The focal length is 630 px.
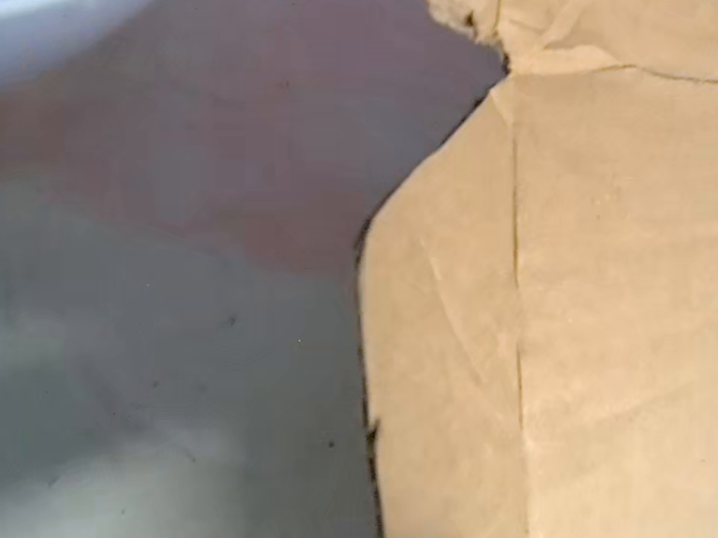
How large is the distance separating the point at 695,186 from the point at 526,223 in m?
0.06

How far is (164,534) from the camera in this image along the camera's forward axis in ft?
0.44

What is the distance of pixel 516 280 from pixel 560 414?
0.088 ft

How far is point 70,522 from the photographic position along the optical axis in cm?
12.5

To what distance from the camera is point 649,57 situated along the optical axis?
0.12 meters

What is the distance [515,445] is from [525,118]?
0.05 meters

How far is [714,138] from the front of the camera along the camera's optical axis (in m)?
0.14

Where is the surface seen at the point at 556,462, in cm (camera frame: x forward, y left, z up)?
(11.3, -3.7, -3.4)

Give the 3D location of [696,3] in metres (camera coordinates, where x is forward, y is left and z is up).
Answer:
(0.122, -0.070, 0.051)

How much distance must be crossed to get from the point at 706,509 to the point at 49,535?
14.0 centimetres

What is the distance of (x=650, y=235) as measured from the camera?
0.416 feet

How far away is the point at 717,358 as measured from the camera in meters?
0.14

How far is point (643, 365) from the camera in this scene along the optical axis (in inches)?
4.99

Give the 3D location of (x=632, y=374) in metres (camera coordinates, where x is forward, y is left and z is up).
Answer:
(0.125, -0.057, -0.021)

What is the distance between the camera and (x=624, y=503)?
124 millimetres

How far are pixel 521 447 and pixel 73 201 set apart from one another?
9.5 cm

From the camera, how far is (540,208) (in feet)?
0.35

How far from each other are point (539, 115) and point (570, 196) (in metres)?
0.02
